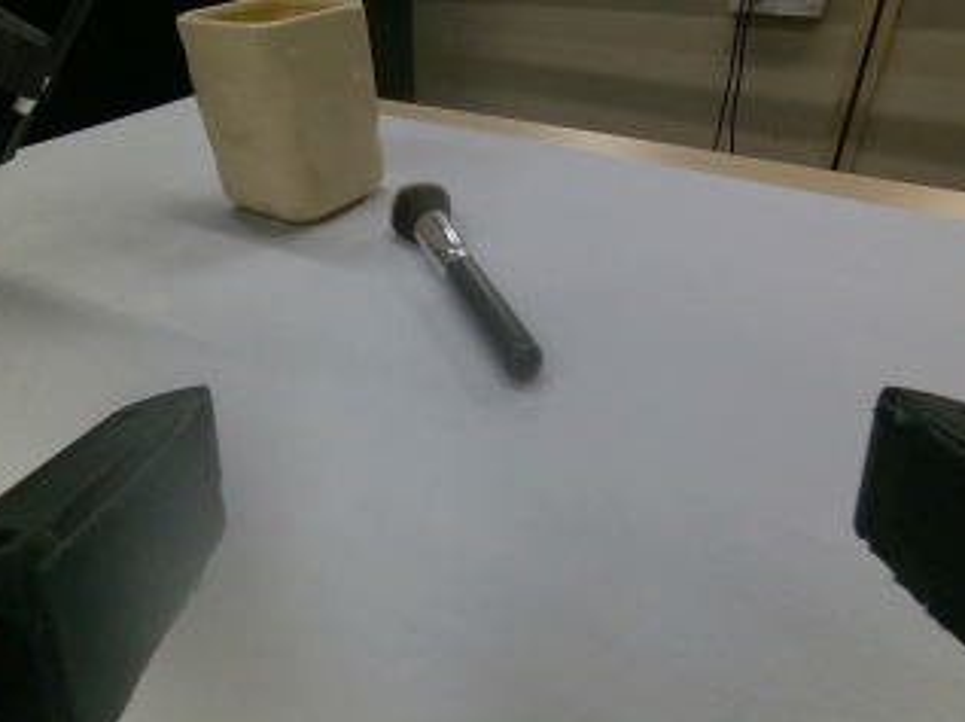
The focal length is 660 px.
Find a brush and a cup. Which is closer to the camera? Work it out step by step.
Brush: at (473, 290), depth ≈ 29.2 cm
Cup: at (278, 105), depth ≈ 34.2 cm
Comparison: 29.2 < 34.2
Closer: brush
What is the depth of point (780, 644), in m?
0.171
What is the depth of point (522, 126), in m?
0.582
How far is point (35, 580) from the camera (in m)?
0.055
